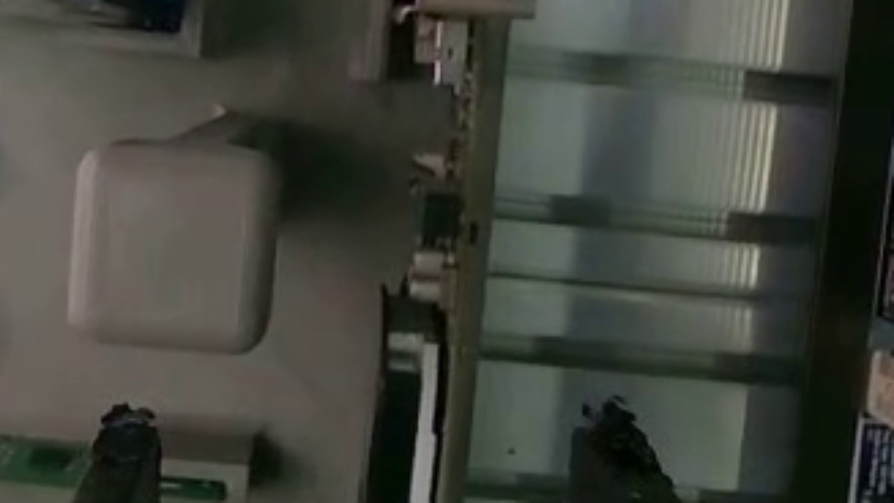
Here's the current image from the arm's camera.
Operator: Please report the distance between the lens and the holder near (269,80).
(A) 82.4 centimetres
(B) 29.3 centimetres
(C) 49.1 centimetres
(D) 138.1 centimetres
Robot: B
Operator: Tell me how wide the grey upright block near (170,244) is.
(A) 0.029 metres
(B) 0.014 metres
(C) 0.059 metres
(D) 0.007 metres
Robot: A
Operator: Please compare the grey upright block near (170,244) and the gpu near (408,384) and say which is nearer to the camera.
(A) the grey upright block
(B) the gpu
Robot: A
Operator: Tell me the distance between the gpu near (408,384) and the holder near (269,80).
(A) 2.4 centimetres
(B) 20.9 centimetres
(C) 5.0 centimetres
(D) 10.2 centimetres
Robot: D
